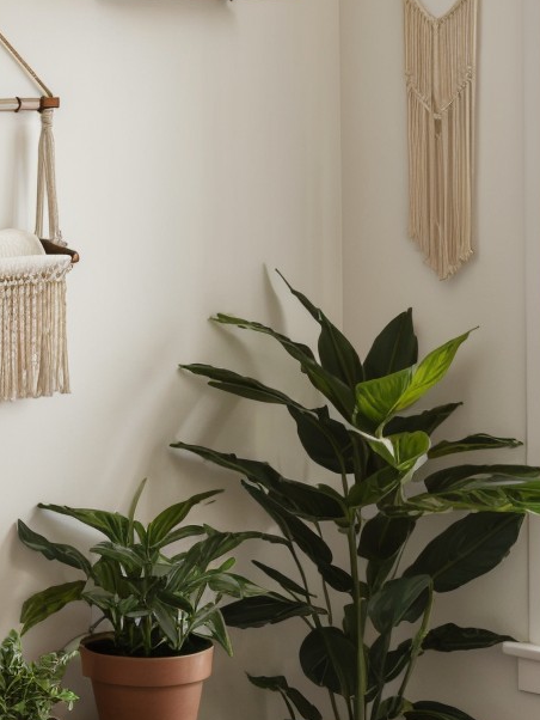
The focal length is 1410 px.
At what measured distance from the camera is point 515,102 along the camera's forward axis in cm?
236

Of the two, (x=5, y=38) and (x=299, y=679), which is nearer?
(x=5, y=38)

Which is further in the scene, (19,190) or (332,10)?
(332,10)

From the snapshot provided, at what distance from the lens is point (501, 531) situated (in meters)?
2.30

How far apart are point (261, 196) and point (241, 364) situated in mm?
302

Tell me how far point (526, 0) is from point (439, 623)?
1.09 m

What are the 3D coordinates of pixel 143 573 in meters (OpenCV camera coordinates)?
(-0.19, 0.32, 2.11)

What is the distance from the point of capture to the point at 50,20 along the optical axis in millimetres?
2160

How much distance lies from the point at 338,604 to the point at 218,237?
0.73 m

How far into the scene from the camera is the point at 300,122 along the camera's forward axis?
2571 millimetres

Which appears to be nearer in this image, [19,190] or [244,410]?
[19,190]

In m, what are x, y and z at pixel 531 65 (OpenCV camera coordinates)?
(0.43, -0.49, 2.31)

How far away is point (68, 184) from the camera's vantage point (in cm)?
221

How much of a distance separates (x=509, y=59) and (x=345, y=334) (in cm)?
62

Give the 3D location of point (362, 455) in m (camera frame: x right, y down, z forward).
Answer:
(0.15, 0.16, 2.36)

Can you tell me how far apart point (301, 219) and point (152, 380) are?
0.45m

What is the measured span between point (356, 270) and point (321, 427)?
40 cm

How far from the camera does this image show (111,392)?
2306 millimetres

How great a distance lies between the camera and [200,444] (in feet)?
8.06

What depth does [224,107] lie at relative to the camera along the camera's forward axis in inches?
96.0

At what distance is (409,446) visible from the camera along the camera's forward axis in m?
2.12
